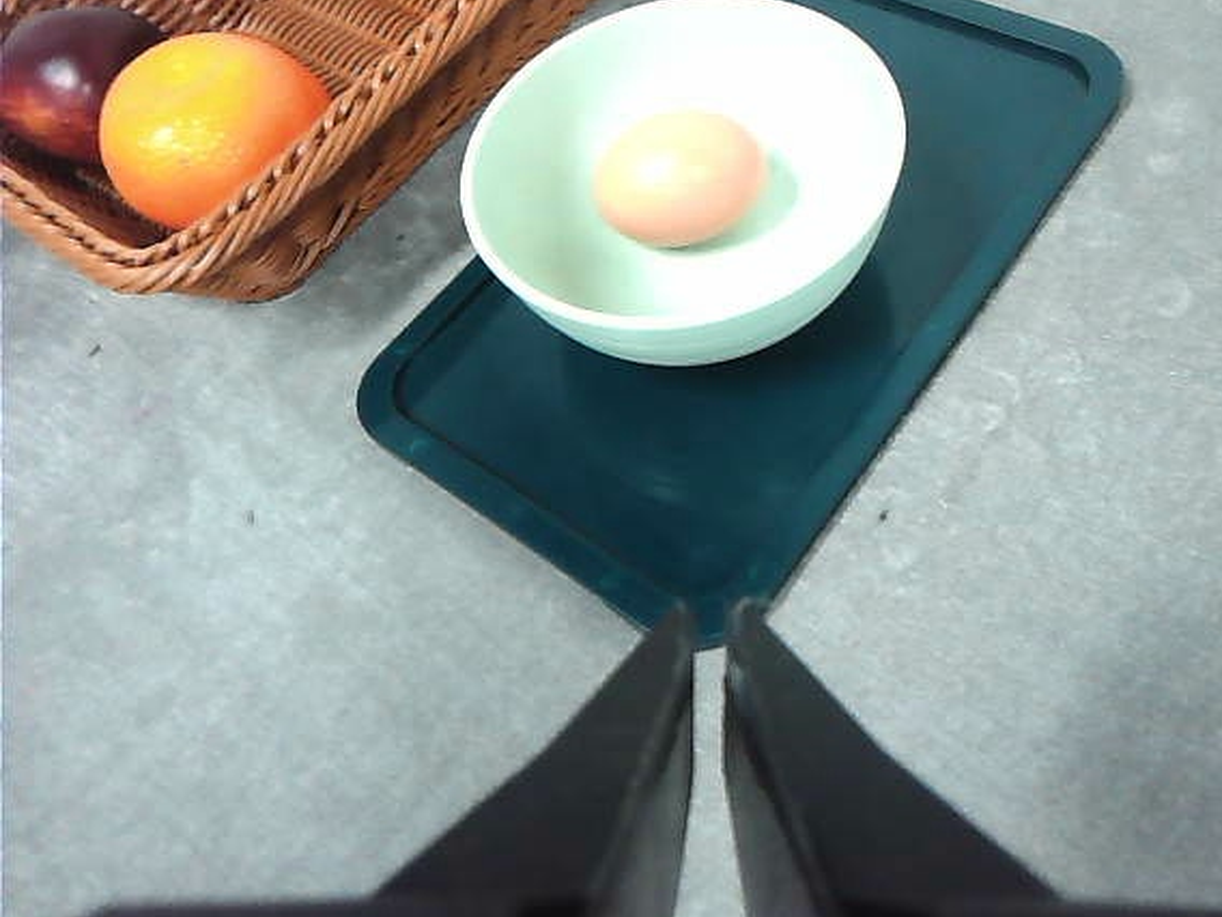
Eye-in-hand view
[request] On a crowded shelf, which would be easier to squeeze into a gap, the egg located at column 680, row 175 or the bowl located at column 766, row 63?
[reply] The egg
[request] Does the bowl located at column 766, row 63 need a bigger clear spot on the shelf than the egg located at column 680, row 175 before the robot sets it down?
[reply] Yes
